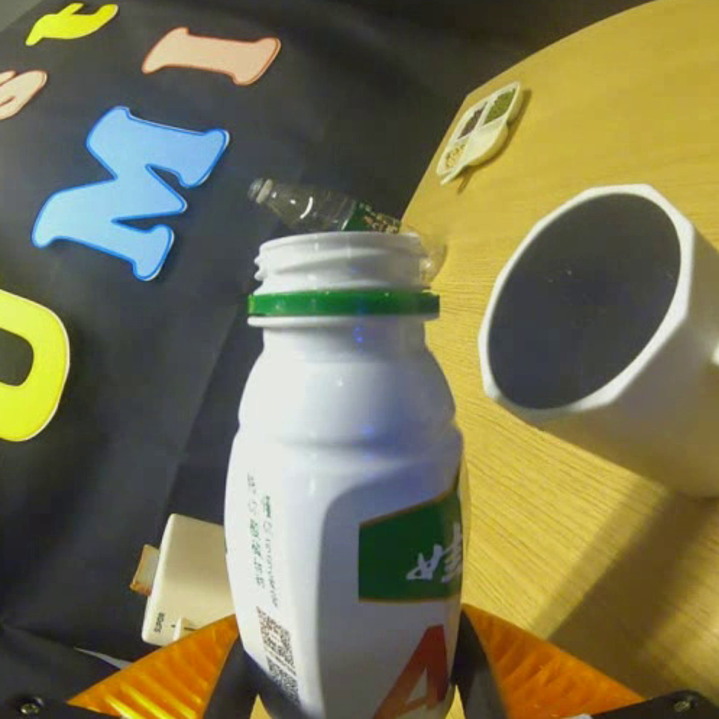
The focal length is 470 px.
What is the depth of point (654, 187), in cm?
21.0
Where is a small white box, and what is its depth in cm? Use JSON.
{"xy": [187, 580], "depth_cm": 46.1}
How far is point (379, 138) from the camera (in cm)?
77.0
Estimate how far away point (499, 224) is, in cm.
40.0
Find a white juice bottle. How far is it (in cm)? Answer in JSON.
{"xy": [352, 511], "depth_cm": 8.2}
